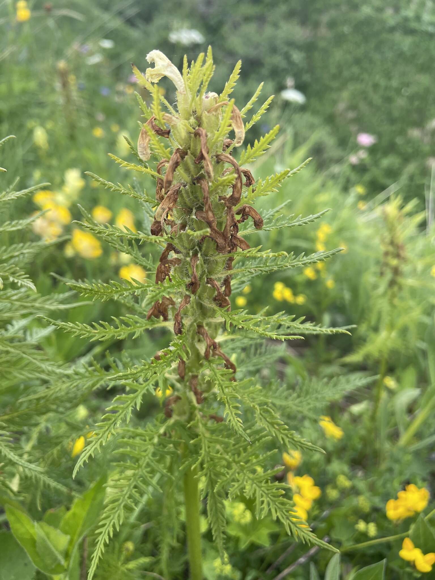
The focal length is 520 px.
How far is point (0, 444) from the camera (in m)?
0.195
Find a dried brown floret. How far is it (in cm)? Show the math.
Position in the image: (237, 182)
Edge pixels: (226, 153), (236, 204)
Apparent size = √((236 − 226)² + (204 − 153)²) = 52 px
Physical size ≈ 1.8 cm
Distance = focal length × physical size / apparent size = 520 × 1.8 / 52 = 18.0 cm
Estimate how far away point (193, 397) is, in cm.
21.7
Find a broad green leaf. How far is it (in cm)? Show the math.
Position in the image: (38, 540)
Edge pixels: (6, 505), (64, 571)
Apparent size = √((64 − 6)² + (571 − 505)²) = 88 px
Physical size ≈ 3.5 cm
Distance = focal length × physical size / apparent size = 520 × 3.5 / 88 = 20.7 cm
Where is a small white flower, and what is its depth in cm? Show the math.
Position in the image: (163, 70)
Edge pixels: (147, 55), (184, 90)
Apparent size = √((184 − 147)² + (90 − 55)²) = 51 px
Physical size ≈ 1.8 cm
Distance = focal length × physical size / apparent size = 520 × 1.8 / 51 = 18.4 cm
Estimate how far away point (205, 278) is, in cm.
19.6
